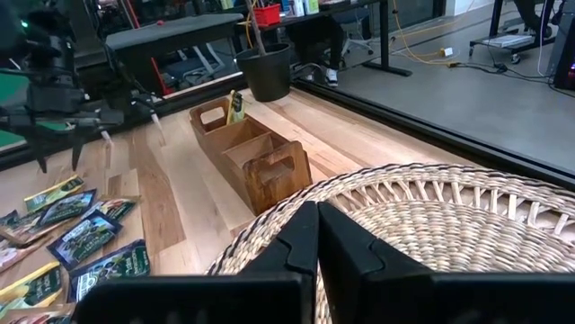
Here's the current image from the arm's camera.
- measured depth of the surface at (47,114): 16.4 in.
- the surface at (362,202) z-depth: 12.0 in.
- camera-to-surface at (318,292) distance: 8.9 in.
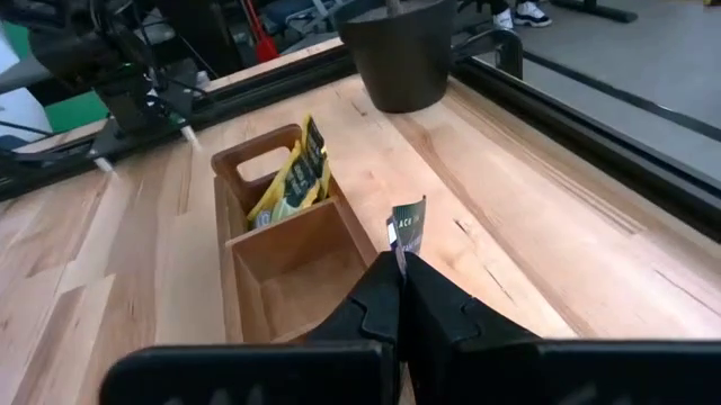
- measured depth of the surface at (537,91): 12.7 in.
- the surface at (664,257) z-depth: 7.7 in.
- camera-to-surface at (279,75) distance: 20.6 in.
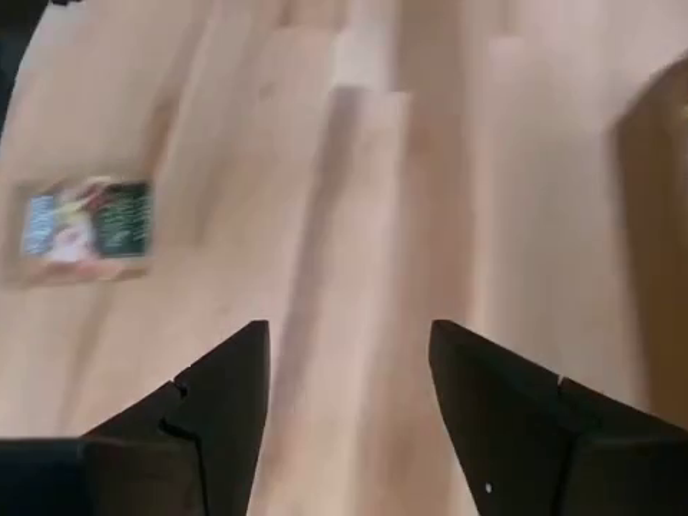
- measured depth of the surface at (169,278): 9.2 in.
- the surface at (607,174) z-depth: 10.0 in.
- camera-to-surface at (628,80) distance: 10.8 in.
